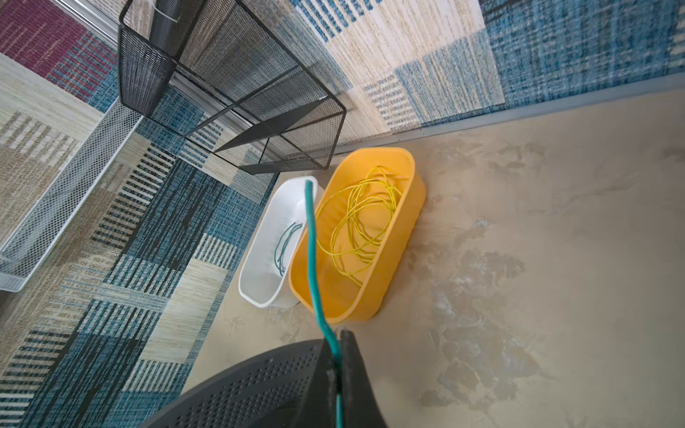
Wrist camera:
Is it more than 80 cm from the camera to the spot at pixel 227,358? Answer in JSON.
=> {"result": false}
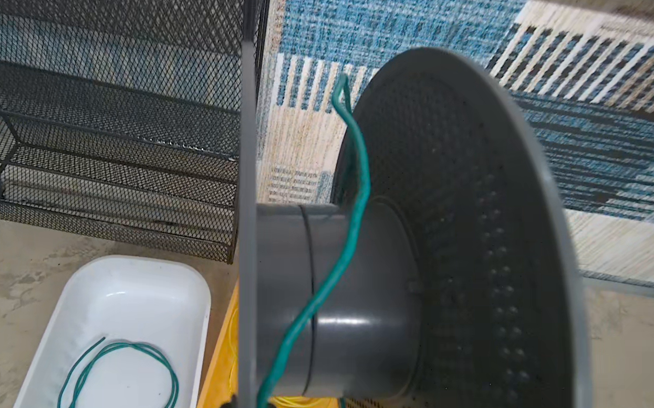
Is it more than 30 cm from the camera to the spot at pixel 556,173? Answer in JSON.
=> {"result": true}
